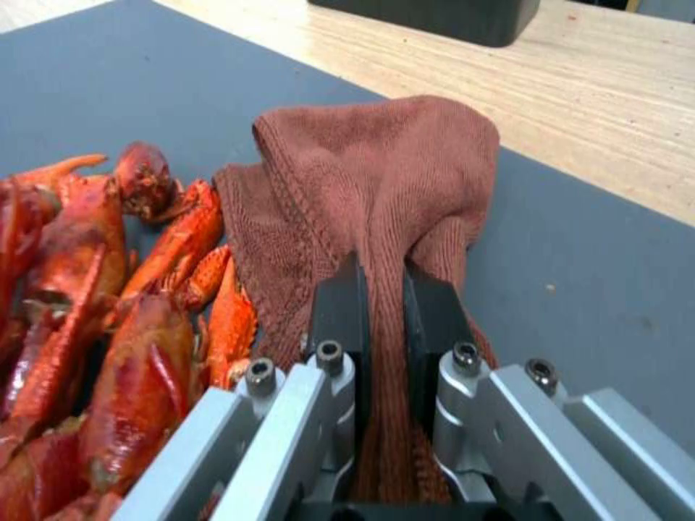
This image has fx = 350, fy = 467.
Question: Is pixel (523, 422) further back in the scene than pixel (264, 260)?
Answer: No

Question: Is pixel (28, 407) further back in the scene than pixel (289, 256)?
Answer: No

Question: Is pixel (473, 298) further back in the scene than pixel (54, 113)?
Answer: No

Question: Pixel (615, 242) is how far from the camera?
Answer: About 0.164 m

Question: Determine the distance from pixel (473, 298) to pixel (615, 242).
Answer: About 0.077 m

